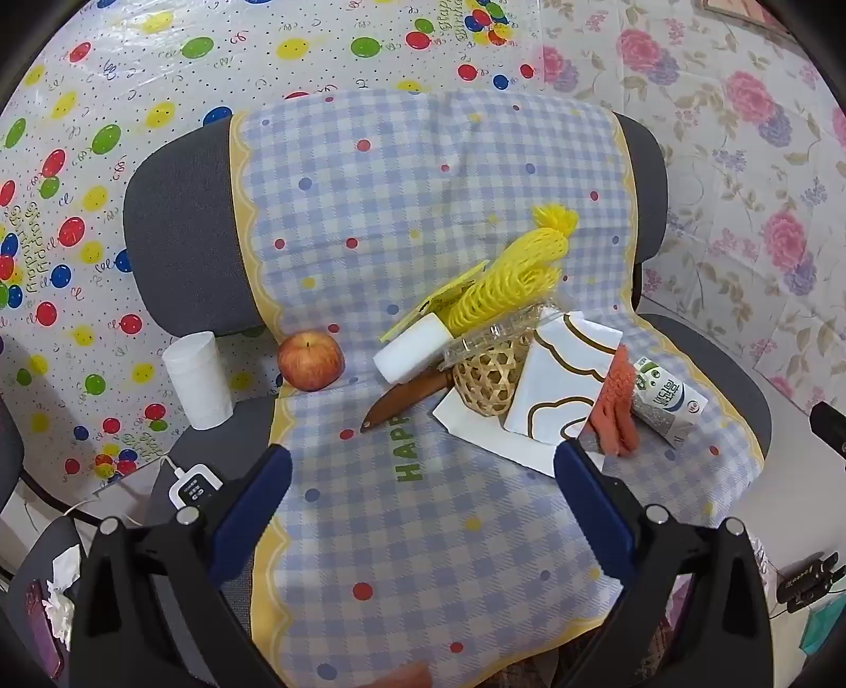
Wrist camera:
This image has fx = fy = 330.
Q1. Would the white paper roll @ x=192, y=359 have to move rightward in the picture to reach its centre?
A. yes B. no
A1. A

Q2. If you had to point to where the white paper roll is, would you point left or right of centre?
A. left B. right
A2. A

